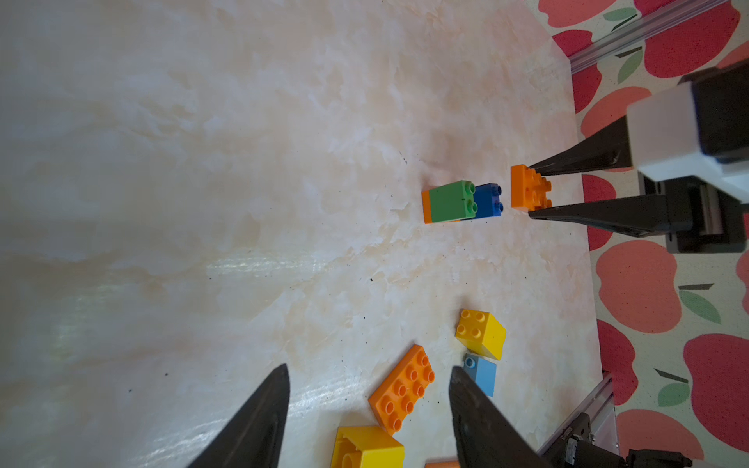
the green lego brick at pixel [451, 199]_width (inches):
1.6
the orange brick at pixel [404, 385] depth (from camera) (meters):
0.214
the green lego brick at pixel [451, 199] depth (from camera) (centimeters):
24.1
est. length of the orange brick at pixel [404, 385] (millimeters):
63
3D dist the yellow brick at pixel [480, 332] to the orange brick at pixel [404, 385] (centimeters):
9.9
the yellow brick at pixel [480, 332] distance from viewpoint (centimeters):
26.2
